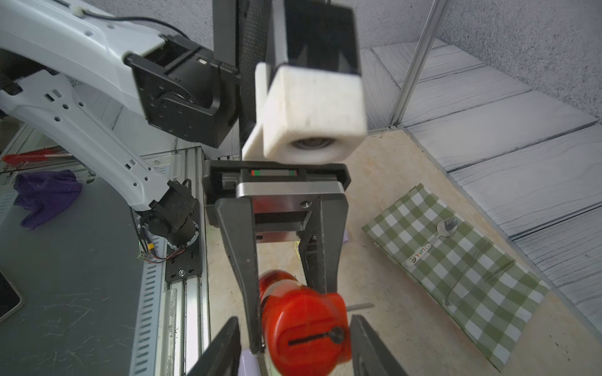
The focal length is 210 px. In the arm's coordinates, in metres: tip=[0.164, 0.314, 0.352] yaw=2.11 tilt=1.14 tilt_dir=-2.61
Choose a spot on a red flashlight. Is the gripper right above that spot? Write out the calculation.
Red flashlight: pixel (306, 341)
Going straight down, the gripper lands at: (298, 320)
Error right in the picture ≈ 0.003 m
Error up in the picture ≈ -0.008 m
Picture right, in the arm's axes = (cos(yaw), sin(yaw)) = (cos(2.11), sin(2.11)) = (-0.513, 0.858)
Picture up, in the arm's axes = (-sin(yaw), cos(yaw)) = (-0.858, -0.513)
Move = error right · picture right + error up · picture up = 0.003 · (-0.513, 0.858) + (-0.008) · (-0.858, -0.513) = (0.005, 0.007) m
Target = tip + move = (0.164, 0.314) + (0.005, 0.007) = (0.169, 0.321) m
Distance to move = √(0.005² + 0.007²) = 0.009 m
Lined up (within 0.02 m)? 0.009 < 0.02, so yes
